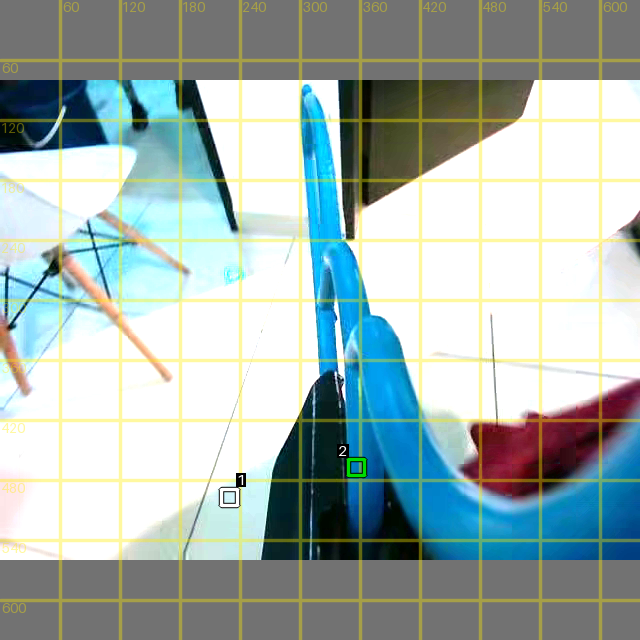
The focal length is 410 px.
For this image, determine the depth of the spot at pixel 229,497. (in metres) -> 0.835
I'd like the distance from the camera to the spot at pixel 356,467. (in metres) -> 0.066
